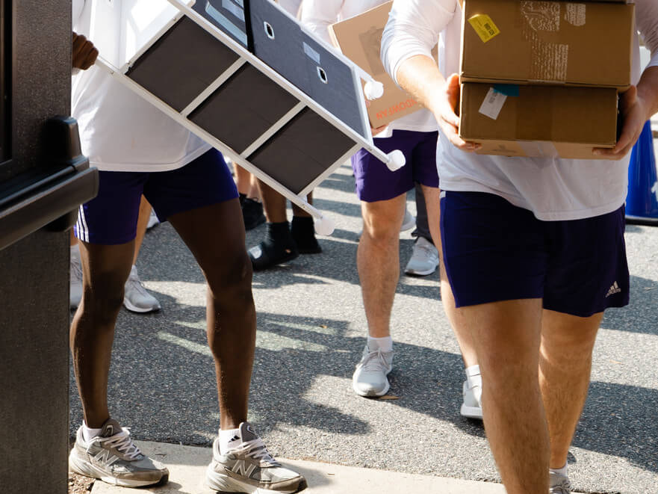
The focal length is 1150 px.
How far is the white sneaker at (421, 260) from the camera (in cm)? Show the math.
Opposite edges: (421, 237), (421, 277)
Real size parallel to the image plane ≈ 21.8 cm
Apparent size = 277 - 237 = 40 px
Depth = focal length * real size / apparent size = 1150 * 21.8 / 40 = 626.8 cm
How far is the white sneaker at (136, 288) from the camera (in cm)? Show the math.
Opposite edges: (132, 266), (160, 310)
Real size parallel to the image plane ≈ 25.2 cm
Apparent size = sqrt((160 - 132)^2 + (310 - 266)^2) = 52 px
Depth = focal length * real size / apparent size = 1150 * 25.2 / 52 = 557.3 cm
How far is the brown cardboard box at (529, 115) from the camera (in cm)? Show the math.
Opposite edges: (459, 117), (618, 123)
Real size parallel to the image plane ≈ 39.9 cm
Apparent size = sqrt((618 - 459)^2 + (123 - 117)^2) = 159 px
Depth = focal length * real size / apparent size = 1150 * 39.9 / 159 = 288.6 cm
